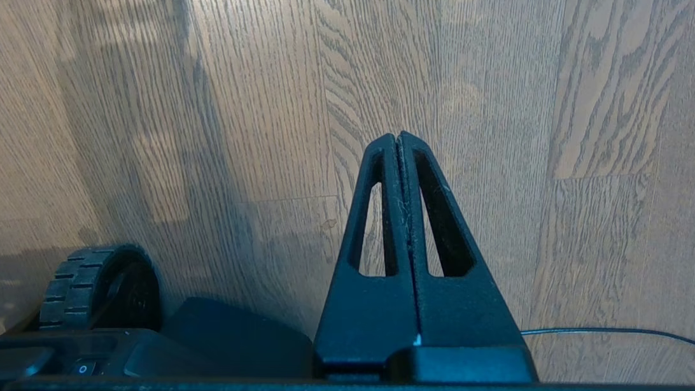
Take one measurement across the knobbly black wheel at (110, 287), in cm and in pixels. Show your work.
Real size ≈ 12.8 cm
Edge pixels: (48, 287), (158, 287)
Size in the image = 158 - 48 = 110 px
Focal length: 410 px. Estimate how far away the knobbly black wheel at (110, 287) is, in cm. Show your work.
Depth = focal length × real size / size in the image = 410 × 12.8 / 110 = 47.7 cm
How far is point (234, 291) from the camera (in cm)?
56.1
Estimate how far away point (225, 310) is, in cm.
54.5
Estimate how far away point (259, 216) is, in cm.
51.3
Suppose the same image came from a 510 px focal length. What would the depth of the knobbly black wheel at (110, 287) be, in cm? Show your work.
Depth = focal length × real size / size in the image = 510 × 12.8 / 110 = 59.3 cm
